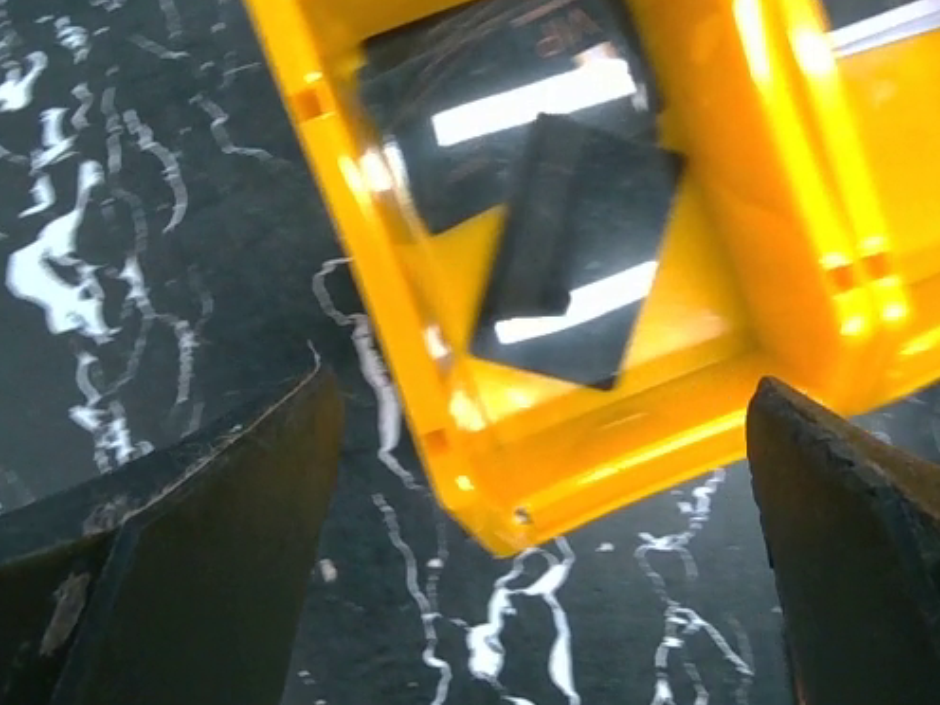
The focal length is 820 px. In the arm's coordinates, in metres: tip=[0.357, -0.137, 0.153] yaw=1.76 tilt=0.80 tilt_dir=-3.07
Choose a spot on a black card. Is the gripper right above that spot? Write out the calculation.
Black card: pixel (596, 179)
Spot straight below the gripper: (495, 308)
Gap right in the image ≈ 0.034 m
Gap up in the image ≈ 0.043 m
Image right, in the arm's axes = (cos(yaw), sin(yaw)) = (cos(1.76), sin(1.76)) = (-0.188, 0.982)
Image up, in the arm's axes = (-sin(yaw), cos(yaw)) = (-0.982, -0.188)
Move = gap right * image right + gap up * image up = 0.034 * (-0.188, 0.982) + 0.043 * (-0.982, -0.188) = (-0.049, 0.025) m
Goal = tip + move = (0.357, -0.137) + (-0.049, 0.025) = (0.308, -0.112) m
Distance to move = sqrt((-0.049)^2 + 0.025^2) = 0.055 m
Lined up (within 0.02 m)? 0.055 >= 0.02, so no
